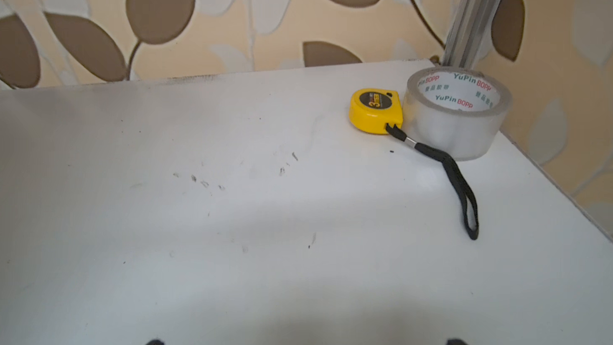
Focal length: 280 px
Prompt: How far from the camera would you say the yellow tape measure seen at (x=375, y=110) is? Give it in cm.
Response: Close to 28.6 cm.

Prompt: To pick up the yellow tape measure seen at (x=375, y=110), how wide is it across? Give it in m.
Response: Probably around 0.053 m.

